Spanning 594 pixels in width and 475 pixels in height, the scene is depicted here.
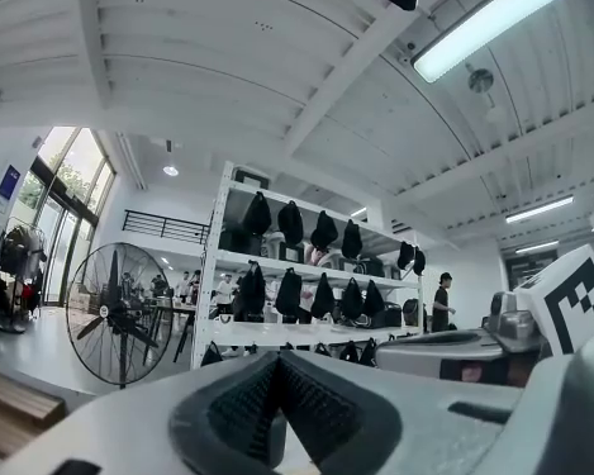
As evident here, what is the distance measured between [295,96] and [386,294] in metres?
2.176

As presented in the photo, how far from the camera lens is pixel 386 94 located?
144.5cm

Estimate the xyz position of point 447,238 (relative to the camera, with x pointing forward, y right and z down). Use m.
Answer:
(3.814, 3.402, -0.035)

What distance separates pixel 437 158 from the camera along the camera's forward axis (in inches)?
82.26

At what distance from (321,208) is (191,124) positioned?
1511 millimetres

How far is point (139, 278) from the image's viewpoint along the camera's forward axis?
2.718 feet

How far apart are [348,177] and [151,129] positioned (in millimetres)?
2265

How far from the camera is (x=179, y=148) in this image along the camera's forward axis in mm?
4192

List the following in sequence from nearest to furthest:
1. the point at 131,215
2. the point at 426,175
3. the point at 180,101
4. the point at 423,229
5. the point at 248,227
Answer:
1. the point at 248,227
2. the point at 180,101
3. the point at 426,175
4. the point at 423,229
5. the point at 131,215

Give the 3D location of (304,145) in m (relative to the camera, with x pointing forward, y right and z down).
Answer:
(2.102, 0.100, -1.055)

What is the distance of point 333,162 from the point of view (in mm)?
2342

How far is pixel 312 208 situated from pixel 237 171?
551 millimetres

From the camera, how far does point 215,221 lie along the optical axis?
0.958 metres

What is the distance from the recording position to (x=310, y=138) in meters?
2.014

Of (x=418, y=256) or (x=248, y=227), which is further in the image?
(x=418, y=256)

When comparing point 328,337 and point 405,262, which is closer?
point 328,337

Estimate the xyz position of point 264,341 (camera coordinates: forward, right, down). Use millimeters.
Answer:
(892, -163, 538)

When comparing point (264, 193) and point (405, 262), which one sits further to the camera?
point (405, 262)

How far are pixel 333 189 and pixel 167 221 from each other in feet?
19.111

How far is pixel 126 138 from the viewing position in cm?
349.8

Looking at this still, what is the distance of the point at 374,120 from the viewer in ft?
5.715

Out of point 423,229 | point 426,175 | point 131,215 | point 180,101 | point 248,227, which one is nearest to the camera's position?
point 248,227

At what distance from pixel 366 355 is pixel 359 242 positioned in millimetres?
790
